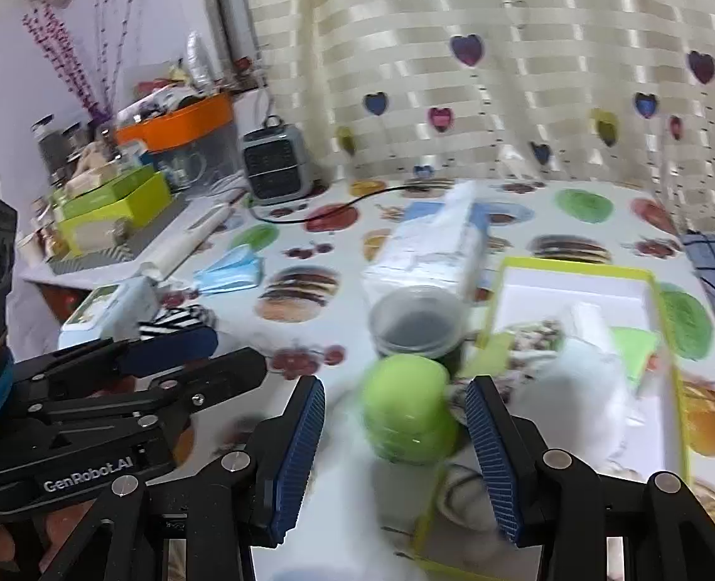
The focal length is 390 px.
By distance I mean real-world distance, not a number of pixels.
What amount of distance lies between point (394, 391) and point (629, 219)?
40.2 centimetres

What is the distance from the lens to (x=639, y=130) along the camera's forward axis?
19.43 inches

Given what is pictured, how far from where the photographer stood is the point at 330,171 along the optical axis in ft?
2.55

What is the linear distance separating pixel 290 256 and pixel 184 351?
310 mm

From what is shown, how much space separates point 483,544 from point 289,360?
23.4 cm

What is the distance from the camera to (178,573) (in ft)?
0.56

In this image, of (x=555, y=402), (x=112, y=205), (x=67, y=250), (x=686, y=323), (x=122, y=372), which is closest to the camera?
(x=555, y=402)

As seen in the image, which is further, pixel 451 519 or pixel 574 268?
pixel 574 268

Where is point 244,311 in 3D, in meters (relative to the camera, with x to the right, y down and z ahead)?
(-0.127, 0.023, 0.420)

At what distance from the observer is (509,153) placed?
2.175 feet

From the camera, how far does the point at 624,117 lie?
500mm

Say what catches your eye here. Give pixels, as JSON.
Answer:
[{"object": "wall", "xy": [18, 56]}]

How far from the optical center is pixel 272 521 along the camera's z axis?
0.203ft

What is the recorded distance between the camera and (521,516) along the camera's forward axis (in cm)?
6.2

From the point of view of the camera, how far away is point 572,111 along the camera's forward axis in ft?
1.83

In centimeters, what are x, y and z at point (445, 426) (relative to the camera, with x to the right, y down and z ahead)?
(5.1, 8.0, 21.5)

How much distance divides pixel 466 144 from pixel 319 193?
0.943 feet

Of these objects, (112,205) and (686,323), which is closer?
(686,323)
